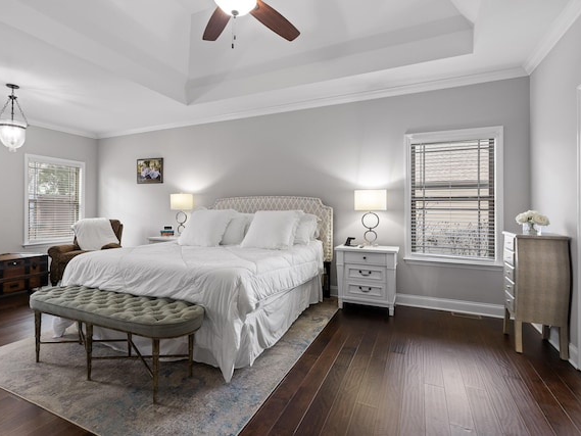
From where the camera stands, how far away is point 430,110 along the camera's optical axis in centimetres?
377

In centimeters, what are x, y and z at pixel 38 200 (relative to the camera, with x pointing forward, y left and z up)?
(523, 433, 30)

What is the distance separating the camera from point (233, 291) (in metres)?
2.15

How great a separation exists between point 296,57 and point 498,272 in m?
3.38

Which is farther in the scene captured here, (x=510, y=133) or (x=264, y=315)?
(x=510, y=133)

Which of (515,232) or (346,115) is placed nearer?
(515,232)

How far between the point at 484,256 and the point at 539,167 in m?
1.06

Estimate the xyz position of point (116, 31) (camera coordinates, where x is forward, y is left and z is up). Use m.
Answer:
(3.19, 1.81, 1.94)

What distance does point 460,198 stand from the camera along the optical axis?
12.1ft

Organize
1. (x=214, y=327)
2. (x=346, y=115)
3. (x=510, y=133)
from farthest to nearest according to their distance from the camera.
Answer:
(x=346, y=115), (x=510, y=133), (x=214, y=327)

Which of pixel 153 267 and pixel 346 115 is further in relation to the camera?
pixel 346 115

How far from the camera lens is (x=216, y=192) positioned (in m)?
5.06

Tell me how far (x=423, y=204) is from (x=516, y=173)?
97 centimetres

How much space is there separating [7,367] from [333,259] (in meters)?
3.40

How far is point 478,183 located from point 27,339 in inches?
191

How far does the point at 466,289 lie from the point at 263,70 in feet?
11.8

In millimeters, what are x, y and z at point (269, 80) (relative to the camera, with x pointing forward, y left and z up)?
(3964, 279, 1749)

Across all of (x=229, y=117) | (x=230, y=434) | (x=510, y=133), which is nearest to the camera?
(x=230, y=434)

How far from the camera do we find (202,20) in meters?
3.63

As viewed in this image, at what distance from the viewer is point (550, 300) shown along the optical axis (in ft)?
8.45

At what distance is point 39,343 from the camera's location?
7.60 ft

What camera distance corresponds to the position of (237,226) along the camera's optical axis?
3.97 meters

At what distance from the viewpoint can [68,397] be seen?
192 cm
